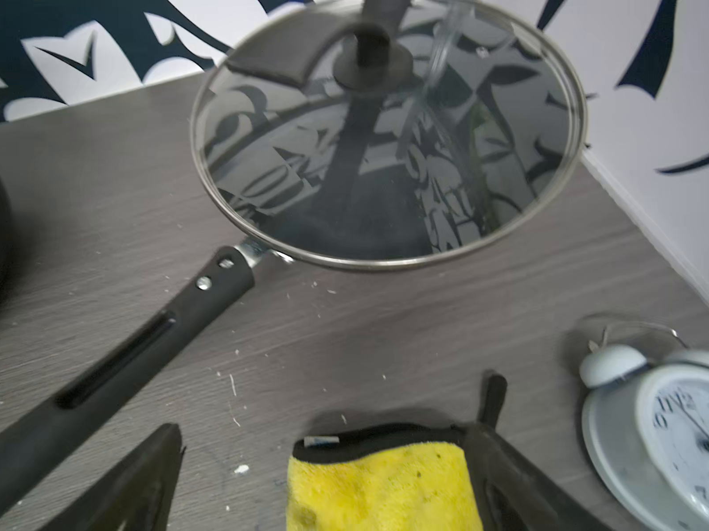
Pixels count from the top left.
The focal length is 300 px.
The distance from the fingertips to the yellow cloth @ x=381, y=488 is 124 millimeters.
